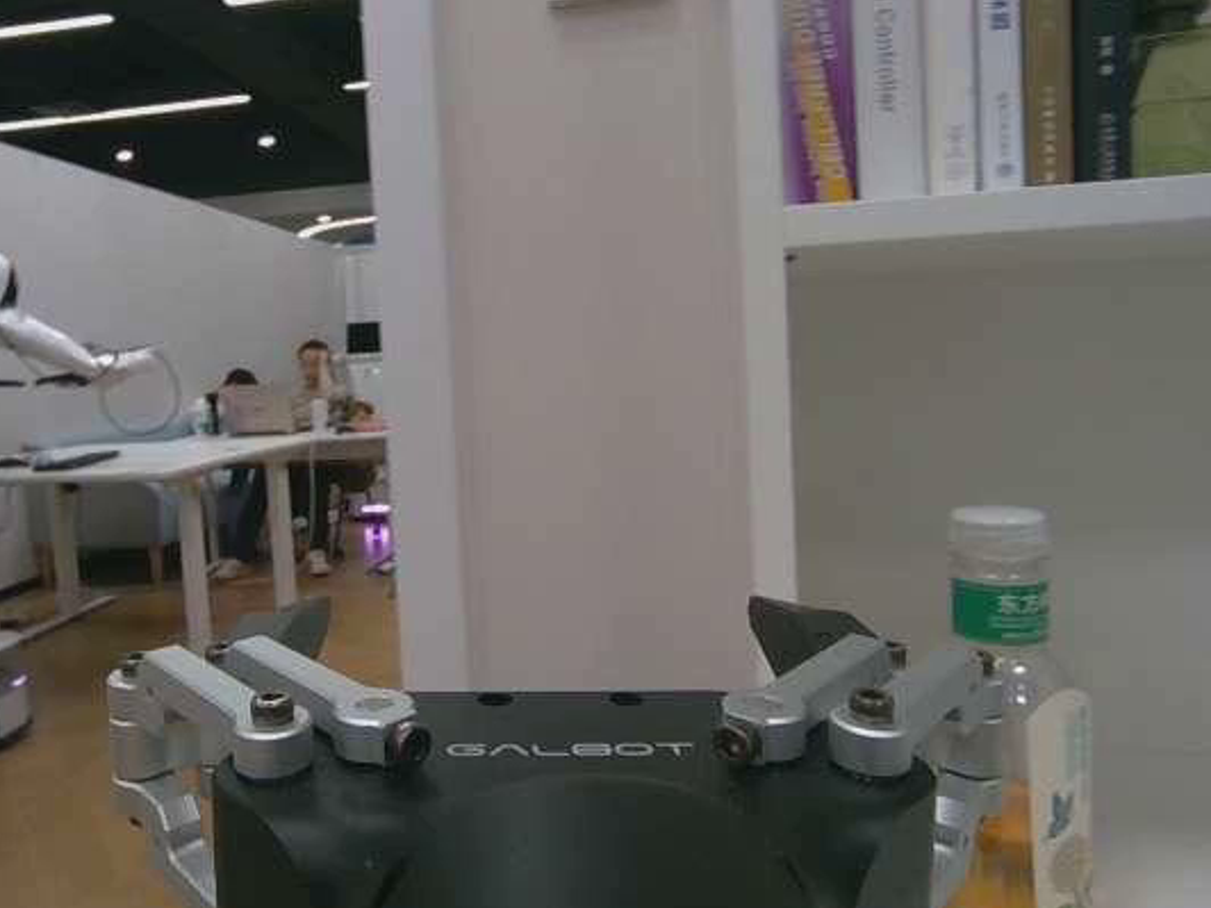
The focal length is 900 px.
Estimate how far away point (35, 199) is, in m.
4.42
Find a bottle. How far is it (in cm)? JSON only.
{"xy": [1030, 879], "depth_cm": 38.4}
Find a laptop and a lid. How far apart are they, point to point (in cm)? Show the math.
Laptop: at (251, 408), depth ≈ 422.0 cm
Lid: at (1009, 533), depth ≈ 39.5 cm
Gap across the image ≈ 135.1 cm
Depth gap = 422.0 - 39.5 = 382.5 cm
Total distance = √(gap across the image² + depth gap²) = √(135.1² + 382.5²) = 405.7 cm
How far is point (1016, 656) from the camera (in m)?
0.40
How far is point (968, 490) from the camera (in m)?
0.60
